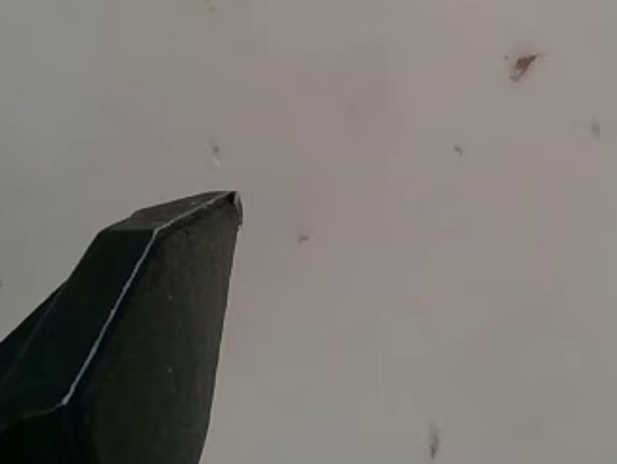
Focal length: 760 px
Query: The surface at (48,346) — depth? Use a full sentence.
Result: The surface at (48,346) lies at roughly 6.9 cm from the camera.
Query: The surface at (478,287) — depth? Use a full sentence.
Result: The surface at (478,287) lies at roughly 26.4 cm from the camera.
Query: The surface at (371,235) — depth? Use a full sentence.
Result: The surface at (371,235) lies at roughly 27.2 cm from the camera.
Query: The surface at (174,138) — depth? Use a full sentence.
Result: The surface at (174,138) lies at roughly 28.6 cm from the camera.
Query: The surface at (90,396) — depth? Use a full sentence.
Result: The surface at (90,396) lies at roughly 6.5 cm from the camera.
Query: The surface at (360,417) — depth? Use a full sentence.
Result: The surface at (360,417) lies at roughly 24.8 cm from the camera.
